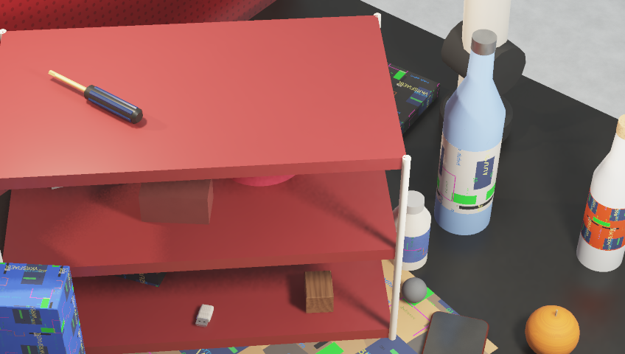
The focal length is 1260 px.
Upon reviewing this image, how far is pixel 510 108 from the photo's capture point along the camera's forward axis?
1817 millimetres

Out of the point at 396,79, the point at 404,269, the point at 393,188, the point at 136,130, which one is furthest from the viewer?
the point at 396,79

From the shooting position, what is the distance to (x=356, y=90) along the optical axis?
1425 mm

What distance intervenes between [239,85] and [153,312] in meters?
0.319

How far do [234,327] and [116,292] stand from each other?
0.160 m

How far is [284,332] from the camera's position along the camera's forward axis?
60.28 inches

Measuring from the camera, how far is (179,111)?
1395 mm

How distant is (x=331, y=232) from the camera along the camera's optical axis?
4.784ft

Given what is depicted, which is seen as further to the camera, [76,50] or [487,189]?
[487,189]

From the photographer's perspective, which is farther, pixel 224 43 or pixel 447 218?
pixel 447 218

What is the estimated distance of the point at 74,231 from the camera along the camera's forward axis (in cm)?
145.6

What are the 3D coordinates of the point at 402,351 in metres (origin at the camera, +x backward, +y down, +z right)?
(-1.533, 0.213, 0.110)

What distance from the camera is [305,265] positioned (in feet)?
5.292

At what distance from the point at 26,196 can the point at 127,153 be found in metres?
0.215

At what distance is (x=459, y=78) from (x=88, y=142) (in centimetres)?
61.9

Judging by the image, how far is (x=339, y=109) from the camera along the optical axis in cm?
140.0

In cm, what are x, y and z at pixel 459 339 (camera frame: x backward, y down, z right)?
(-153.6, 19.9, 18.0)

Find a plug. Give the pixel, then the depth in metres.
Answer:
(204,315), 1.541 metres
